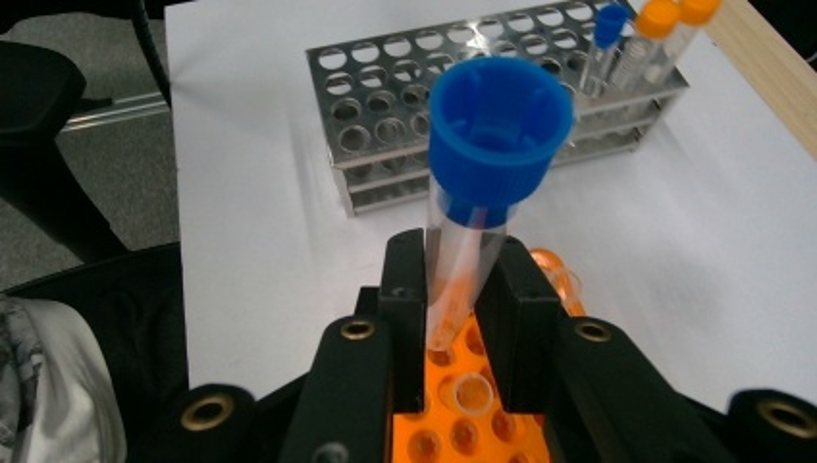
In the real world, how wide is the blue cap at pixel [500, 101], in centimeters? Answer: 1.5 cm.
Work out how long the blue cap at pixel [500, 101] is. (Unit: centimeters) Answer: 2.2 cm.
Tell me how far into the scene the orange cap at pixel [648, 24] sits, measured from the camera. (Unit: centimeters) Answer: 23.2 cm.
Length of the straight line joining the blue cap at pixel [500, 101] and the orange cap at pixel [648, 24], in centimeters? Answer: 23.8 cm.
